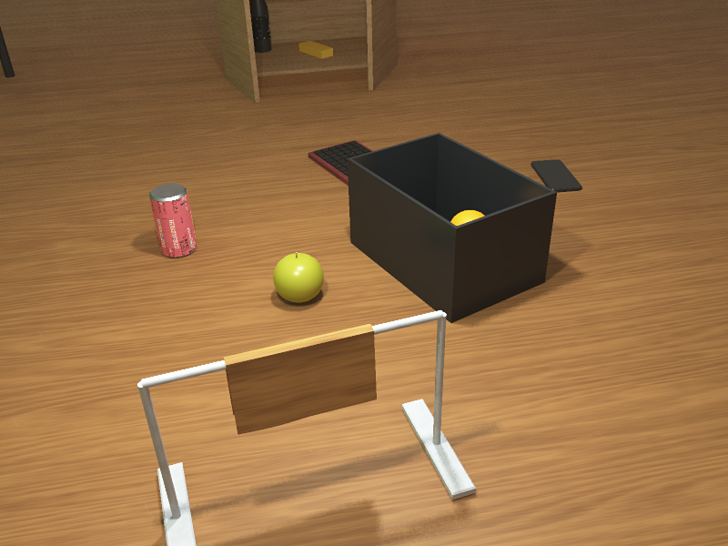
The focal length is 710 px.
- Checking: how far is the spot at pixel column 459, row 308 from my camera right now? Tell me briefly.
- Depth: 1.10 m.
- Need depth of the phone at column 556, row 176 from the camera. Tell me briefly.
- The phone at column 556, row 176 sits about 1.52 m away.
- At what distance from the camera does the spot at pixel column 601, row 145 appear? Tell me briefly.
- Its depth is about 1.67 m.
- So how far away from us is the can at column 173, row 220 in this picture? Tell me briefly.
- Looks like 1.25 m.
- Compute the depth of the spot at pixel column 378, row 85 in camera coordinates. Tell me briefly.
- I'd estimate 2.07 m.
- Camera-to-spot at pixel column 255, row 133 range? Tell me briefly.
- About 1.79 m from the camera.
- How far away from the viewer does the spot at pixel column 203, row 167 sit? Tell me briefly.
- Roughly 1.62 m.
- I'd like the distance from the camera to the spot at pixel column 425, row 281. Tell me briefly.
- It's about 1.14 m away.
